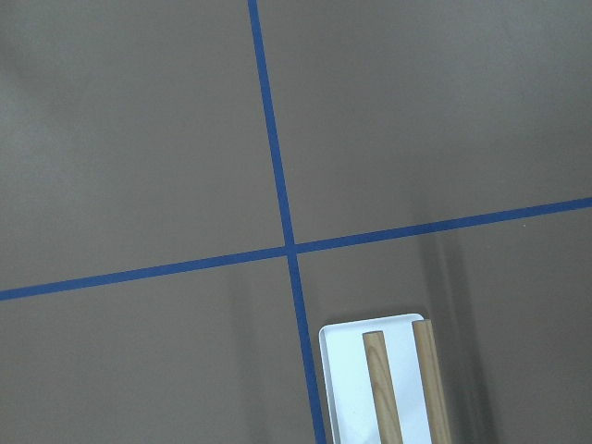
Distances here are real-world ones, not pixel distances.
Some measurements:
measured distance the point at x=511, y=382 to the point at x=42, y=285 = 0.484 m
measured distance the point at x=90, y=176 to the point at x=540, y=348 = 0.498 m
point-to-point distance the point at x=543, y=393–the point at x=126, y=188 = 0.472 m
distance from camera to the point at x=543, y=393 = 0.420 m
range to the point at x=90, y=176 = 0.463 m
